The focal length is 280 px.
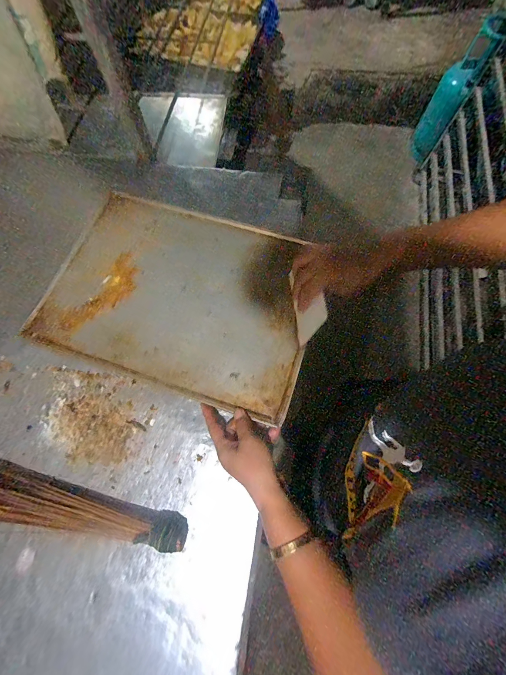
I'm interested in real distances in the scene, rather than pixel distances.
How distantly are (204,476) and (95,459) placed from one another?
0.156 metres

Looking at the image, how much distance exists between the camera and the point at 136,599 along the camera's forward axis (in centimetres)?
34.7

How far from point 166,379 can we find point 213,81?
4.272 ft

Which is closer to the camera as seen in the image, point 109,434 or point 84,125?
point 109,434

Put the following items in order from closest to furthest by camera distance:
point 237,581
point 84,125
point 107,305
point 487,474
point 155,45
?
point 487,474 < point 237,581 < point 107,305 < point 84,125 < point 155,45

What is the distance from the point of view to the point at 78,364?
46.0 centimetres

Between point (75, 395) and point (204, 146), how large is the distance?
67.9cm

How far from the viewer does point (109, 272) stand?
50.9 centimetres

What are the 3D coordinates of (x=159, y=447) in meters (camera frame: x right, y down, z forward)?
(-0.136, 0.160, 0.412)

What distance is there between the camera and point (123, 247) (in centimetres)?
53.3

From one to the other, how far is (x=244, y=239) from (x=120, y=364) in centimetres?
30.5

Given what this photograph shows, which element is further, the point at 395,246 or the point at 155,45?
the point at 155,45

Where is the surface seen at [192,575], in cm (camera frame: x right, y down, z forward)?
(-8.0, 31.3, 37.2)

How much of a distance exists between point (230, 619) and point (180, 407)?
27.1cm

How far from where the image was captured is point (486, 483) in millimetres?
327

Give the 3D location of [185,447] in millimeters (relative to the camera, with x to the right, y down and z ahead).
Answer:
(-98, 160, 413)

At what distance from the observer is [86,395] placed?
17.23 inches

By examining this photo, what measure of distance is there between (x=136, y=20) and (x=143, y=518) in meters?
1.552

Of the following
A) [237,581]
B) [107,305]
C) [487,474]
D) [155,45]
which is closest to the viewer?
[487,474]

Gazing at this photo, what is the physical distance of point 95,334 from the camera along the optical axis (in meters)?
0.469

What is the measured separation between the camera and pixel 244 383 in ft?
1.404

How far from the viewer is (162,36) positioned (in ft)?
3.595

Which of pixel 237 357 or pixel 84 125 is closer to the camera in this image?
pixel 237 357
